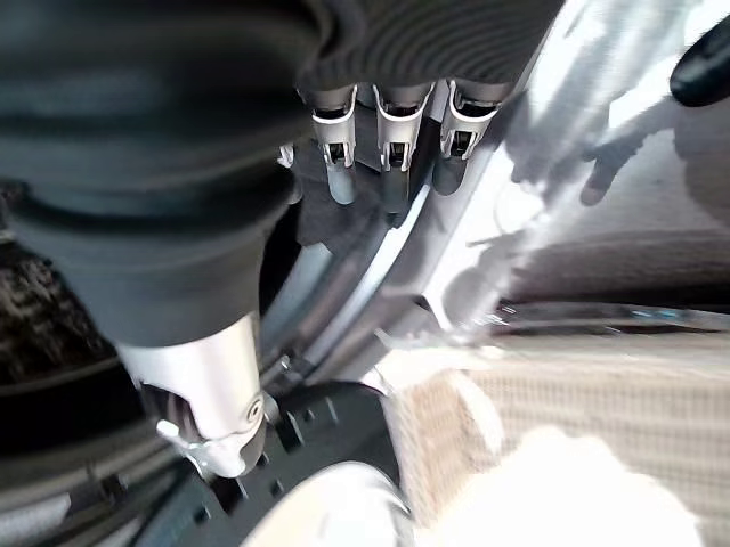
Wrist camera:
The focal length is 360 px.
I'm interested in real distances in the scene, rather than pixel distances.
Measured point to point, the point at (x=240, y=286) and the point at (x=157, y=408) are 31 mm apart.
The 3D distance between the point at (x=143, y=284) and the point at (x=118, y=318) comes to 10 mm.
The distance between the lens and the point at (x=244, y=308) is 73 mm.
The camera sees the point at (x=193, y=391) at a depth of 73 mm.
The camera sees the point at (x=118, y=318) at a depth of 64 mm.
